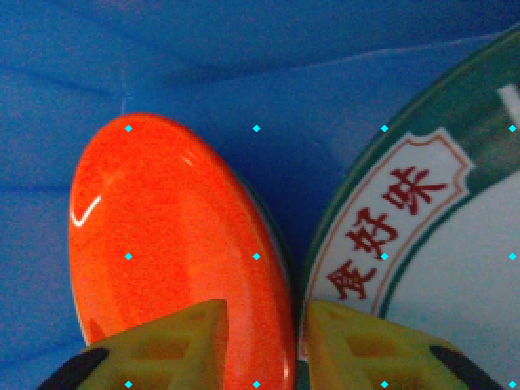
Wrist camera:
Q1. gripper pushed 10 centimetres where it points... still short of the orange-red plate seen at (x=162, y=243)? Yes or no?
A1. no

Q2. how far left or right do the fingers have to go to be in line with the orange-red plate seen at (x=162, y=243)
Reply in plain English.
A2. The TCP must translate sideways to align with the orange-red plate seen at (x=162, y=243), by 4.9 centimetres to the left.

